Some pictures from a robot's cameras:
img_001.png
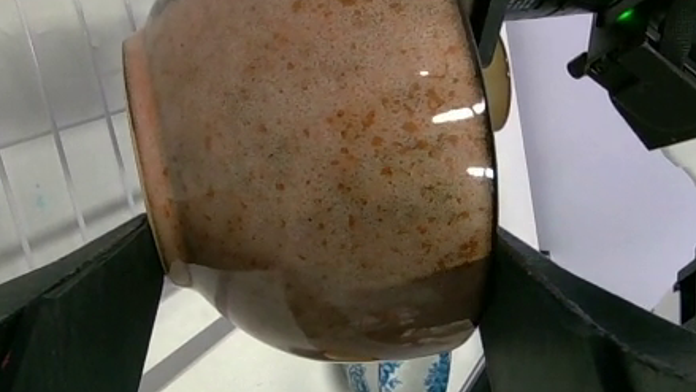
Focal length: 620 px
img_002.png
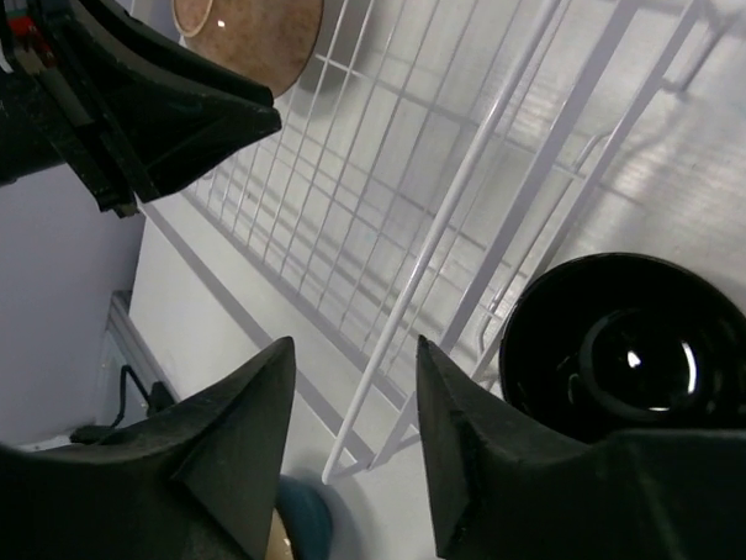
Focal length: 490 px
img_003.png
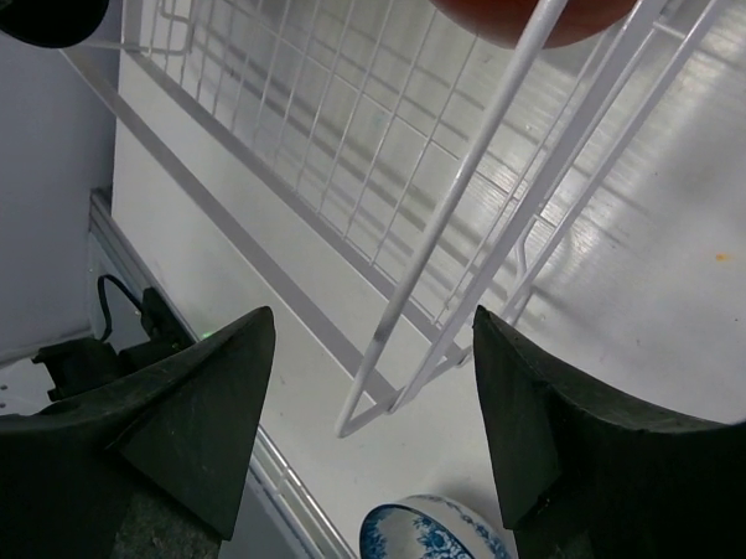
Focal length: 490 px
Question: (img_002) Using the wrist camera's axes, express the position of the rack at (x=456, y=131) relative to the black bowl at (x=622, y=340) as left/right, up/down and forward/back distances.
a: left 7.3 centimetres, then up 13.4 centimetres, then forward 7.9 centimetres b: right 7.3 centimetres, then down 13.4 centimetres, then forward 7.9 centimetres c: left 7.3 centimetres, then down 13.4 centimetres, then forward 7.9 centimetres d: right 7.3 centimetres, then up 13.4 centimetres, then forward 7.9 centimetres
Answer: a

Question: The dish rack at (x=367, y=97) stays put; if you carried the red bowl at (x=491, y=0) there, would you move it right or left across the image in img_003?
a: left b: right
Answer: a

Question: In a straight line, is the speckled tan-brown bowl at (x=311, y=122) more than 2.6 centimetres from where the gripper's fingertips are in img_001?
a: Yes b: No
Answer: a

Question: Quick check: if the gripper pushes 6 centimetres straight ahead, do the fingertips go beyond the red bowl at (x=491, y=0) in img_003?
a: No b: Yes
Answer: a

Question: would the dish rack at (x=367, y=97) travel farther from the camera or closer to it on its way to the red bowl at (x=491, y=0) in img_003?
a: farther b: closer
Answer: b

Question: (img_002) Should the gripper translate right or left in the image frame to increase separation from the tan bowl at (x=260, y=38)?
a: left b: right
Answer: b

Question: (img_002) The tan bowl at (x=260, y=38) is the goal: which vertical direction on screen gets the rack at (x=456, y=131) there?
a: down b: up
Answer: b

